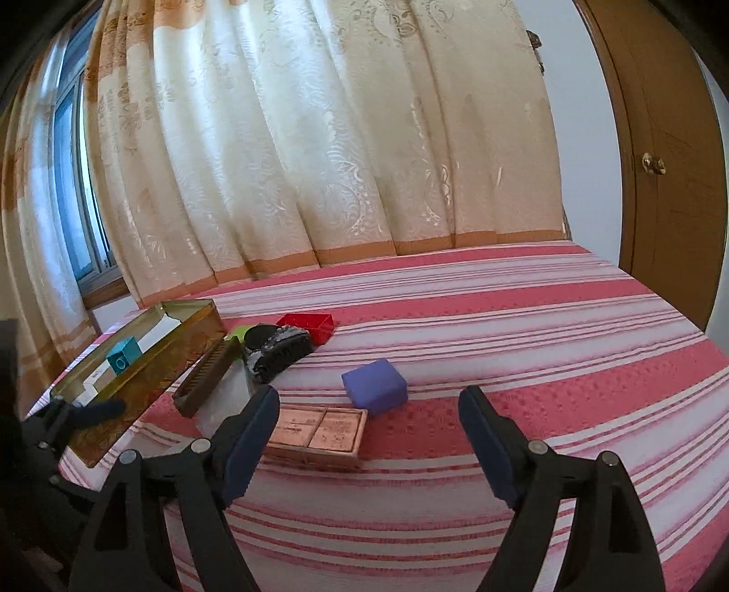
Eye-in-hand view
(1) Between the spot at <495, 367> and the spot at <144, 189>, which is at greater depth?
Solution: the spot at <144, 189>
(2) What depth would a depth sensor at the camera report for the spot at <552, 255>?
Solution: approximately 40.4 cm
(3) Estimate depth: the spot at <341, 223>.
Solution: approximately 49.9 cm
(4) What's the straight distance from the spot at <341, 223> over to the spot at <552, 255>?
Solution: approximately 38.6 cm
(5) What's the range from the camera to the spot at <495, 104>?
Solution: approximately 34.0 cm
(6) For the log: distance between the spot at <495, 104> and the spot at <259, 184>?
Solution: approximately 44.8 cm
